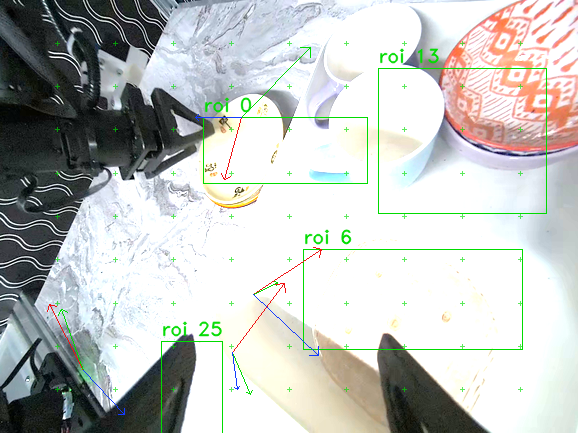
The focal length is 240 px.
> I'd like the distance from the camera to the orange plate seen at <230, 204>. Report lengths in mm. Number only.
330
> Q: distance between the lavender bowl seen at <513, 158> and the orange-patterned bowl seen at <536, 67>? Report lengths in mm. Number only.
91
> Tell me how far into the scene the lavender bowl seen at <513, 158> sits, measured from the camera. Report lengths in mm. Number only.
182
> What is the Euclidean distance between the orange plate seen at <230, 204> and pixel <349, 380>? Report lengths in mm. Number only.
235
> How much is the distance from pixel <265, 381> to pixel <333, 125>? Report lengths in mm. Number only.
219
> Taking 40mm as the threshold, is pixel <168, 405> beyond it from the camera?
yes
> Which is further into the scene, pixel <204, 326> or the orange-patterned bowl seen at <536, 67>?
pixel <204, 326>
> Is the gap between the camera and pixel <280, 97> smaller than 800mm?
yes
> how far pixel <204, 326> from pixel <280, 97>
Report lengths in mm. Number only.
333
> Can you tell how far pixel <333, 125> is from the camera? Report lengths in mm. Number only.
205
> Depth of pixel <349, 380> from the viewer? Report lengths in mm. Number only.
249
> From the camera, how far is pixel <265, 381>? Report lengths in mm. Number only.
221
